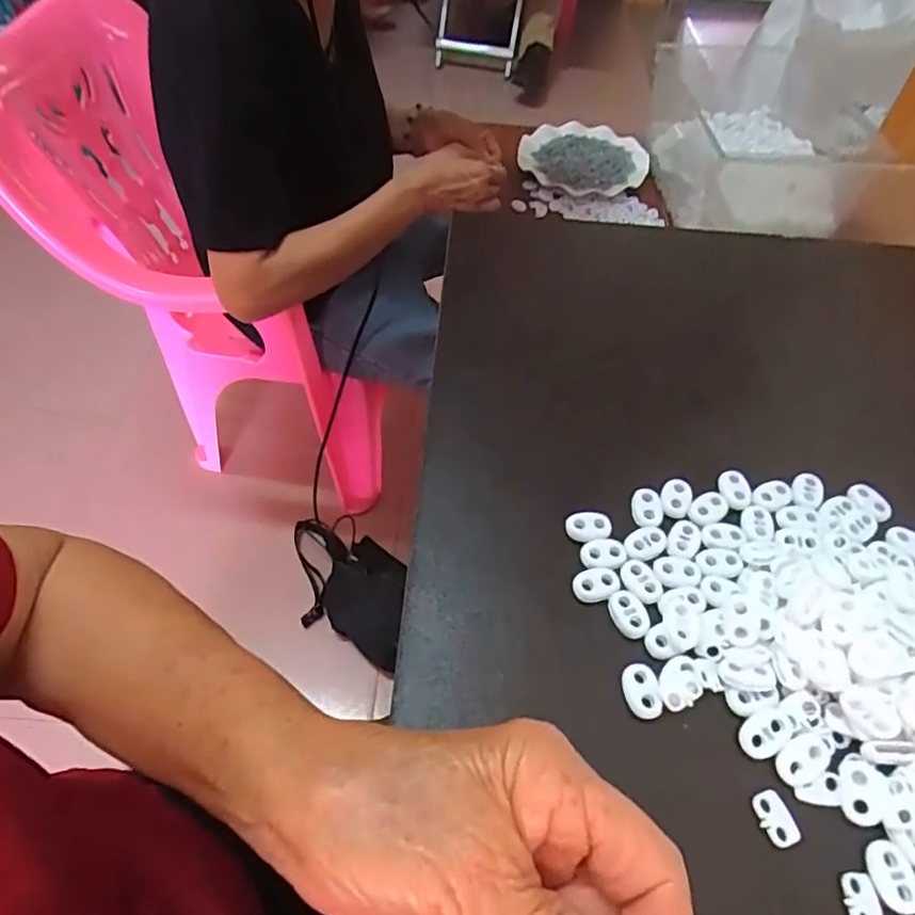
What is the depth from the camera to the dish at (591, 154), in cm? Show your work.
Edges: (517, 149), (649, 170)
Physical span across the line of sight ≈ 19.3 cm
Span in pixels = √((649 - 517)² + (170 - 149)²) = 134 px
Focal length ≈ 630 px
Distance = focal length · physical span / span in pixels = 630 · 19.3 / 134 = 90.7 cm
